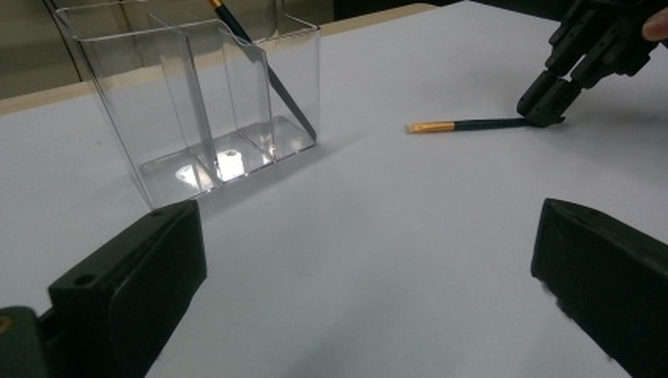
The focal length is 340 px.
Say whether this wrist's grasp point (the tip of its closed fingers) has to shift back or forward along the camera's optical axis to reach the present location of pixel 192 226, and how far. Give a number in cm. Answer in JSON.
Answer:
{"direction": "back", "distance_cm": 2.9}

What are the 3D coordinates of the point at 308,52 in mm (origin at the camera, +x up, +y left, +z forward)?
(85, 17, 213)

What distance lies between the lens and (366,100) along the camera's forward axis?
0.329 metres

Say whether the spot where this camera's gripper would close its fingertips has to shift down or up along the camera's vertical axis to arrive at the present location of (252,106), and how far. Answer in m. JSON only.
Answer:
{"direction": "up", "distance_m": 0.058}

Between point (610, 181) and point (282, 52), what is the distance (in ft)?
0.803

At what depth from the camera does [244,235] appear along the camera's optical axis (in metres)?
0.197

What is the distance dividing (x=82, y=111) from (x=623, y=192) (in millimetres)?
431

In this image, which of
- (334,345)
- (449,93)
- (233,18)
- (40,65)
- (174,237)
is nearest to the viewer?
(174,237)

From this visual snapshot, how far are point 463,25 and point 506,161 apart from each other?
0.355m

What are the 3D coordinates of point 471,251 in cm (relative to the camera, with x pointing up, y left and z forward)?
(-3.5, -7.7, 19.3)

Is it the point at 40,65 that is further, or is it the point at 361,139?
the point at 40,65

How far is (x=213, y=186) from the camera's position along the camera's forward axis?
220 millimetres

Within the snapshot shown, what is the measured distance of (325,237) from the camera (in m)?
0.198

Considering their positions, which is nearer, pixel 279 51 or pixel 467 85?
pixel 279 51

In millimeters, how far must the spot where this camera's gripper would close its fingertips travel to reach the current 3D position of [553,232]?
54

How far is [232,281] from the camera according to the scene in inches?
6.85

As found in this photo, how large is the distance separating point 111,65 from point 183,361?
0.434 feet

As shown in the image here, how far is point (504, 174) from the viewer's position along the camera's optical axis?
0.247 meters

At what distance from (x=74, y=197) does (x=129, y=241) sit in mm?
193

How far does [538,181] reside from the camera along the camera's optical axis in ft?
0.792

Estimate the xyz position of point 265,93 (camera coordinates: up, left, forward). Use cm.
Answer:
(5.8, 4.2, 20.9)

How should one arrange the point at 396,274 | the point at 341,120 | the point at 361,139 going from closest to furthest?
1. the point at 396,274
2. the point at 361,139
3. the point at 341,120

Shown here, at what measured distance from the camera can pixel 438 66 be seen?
0.397 meters

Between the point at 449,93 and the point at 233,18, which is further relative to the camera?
the point at 449,93

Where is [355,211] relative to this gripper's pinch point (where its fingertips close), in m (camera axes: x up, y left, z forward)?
(-0.007, -0.003, 0.101)

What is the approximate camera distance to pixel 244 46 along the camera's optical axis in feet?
0.601

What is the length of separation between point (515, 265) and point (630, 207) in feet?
0.352
